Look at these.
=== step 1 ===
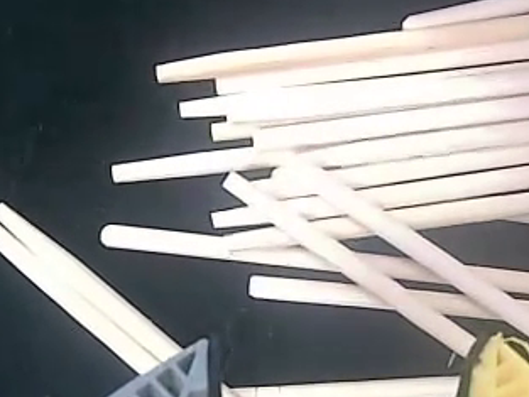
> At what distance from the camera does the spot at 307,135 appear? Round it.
About 20 centimetres.
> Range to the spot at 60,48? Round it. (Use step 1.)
Maybe 20 centimetres.
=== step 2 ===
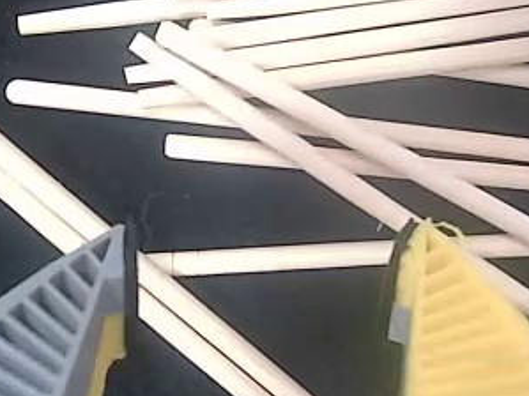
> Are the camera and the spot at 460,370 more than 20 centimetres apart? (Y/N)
N
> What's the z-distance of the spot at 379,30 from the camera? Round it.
19 centimetres from the camera.
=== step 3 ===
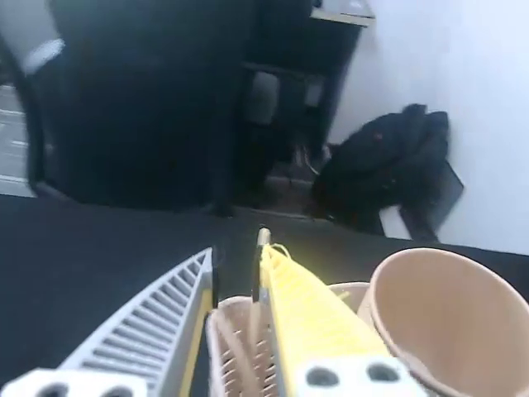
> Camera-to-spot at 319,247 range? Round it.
About 47 centimetres from the camera.
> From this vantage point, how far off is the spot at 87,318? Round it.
Its depth is about 34 centimetres.
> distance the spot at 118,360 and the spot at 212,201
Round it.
Approximately 68 centimetres.
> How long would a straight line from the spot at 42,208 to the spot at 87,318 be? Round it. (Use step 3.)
roughly 17 centimetres
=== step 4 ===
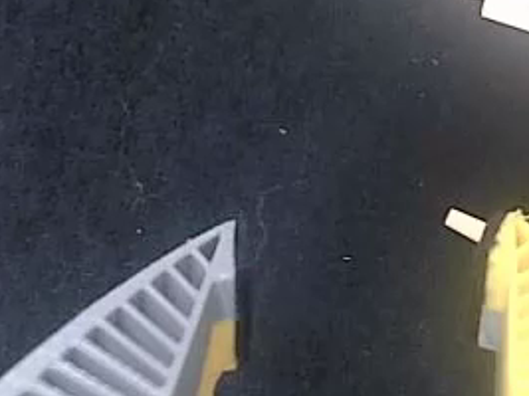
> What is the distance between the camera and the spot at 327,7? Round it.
Roughly 18 centimetres from the viewpoint.
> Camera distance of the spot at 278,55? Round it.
The camera is 18 centimetres from the spot at 278,55.
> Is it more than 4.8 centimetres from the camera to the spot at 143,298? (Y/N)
Y
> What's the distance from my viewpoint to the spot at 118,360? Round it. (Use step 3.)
I'd say 8 centimetres.
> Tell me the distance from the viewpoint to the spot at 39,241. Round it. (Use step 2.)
Close to 19 centimetres.
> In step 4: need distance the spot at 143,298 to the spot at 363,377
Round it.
It's about 9 centimetres.
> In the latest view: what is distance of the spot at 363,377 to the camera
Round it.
The depth is 19 centimetres.
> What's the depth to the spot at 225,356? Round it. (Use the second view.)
Estimated at 20 centimetres.
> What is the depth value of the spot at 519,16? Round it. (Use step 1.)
Its depth is about 20 centimetres.
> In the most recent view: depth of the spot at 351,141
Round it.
Around 18 centimetres.
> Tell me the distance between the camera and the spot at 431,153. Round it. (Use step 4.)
Close to 18 centimetres.
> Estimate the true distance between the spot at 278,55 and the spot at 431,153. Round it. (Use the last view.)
Approximately 4 centimetres.
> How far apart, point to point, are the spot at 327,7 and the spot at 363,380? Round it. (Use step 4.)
approx 8 centimetres
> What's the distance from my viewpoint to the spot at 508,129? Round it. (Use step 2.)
The spot at 508,129 sits about 20 centimetres away.
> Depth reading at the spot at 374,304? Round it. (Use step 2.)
Estimated at 20 centimetres.
